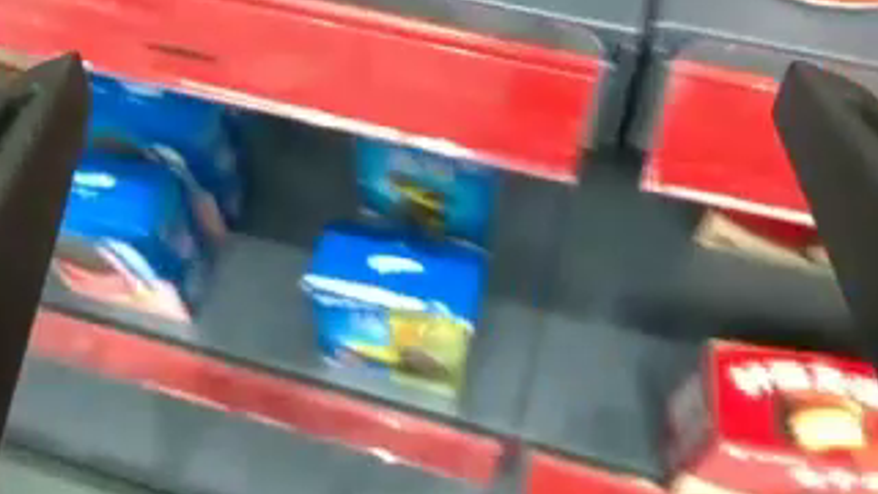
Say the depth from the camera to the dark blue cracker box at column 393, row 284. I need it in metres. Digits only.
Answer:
0.510
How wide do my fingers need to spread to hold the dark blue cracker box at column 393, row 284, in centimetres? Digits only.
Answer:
10.2
